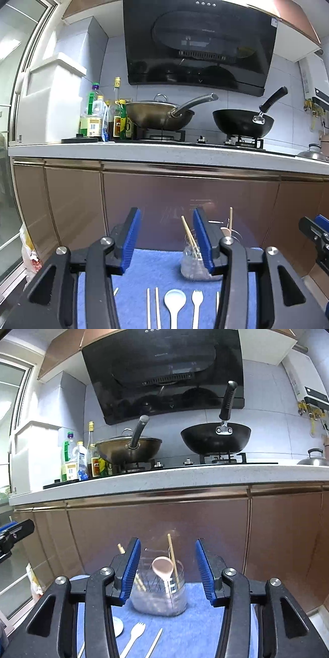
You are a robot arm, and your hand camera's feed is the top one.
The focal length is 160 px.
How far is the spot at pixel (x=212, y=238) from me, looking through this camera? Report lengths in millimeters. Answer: 77 mm.
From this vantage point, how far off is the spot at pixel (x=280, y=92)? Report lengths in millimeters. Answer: 349 mm.
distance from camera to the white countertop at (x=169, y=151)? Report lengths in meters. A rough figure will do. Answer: 0.39 m.
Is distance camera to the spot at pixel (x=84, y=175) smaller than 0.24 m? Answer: No.
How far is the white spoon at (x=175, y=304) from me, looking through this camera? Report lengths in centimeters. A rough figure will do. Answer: 24 cm.
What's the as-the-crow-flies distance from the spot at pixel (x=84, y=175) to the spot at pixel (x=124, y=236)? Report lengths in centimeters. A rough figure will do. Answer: 41 cm.
